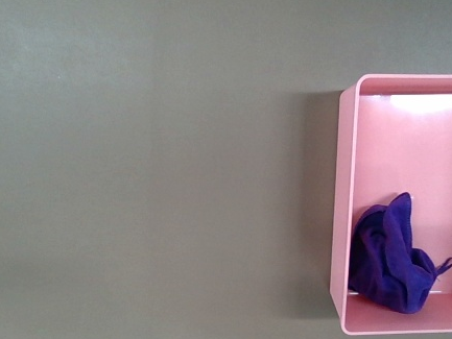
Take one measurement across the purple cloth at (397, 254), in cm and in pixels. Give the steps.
True span ≈ 12.7 cm
Edge pixels: (357, 224), (434, 282)
Span in the image = √((434 − 357)² + (282 − 224)²) = 96 px
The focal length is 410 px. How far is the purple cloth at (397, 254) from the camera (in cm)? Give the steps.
Distance = focal length × true span / span in the image = 410 × 12.7 / 96 = 54.2 cm
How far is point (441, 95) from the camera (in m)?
0.544
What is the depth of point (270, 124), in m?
0.552
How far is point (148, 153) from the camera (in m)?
0.558
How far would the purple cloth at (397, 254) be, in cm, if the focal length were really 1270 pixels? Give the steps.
Distance = focal length × true span / span in the image = 1270 × 12.7 / 96 = 168.0 cm
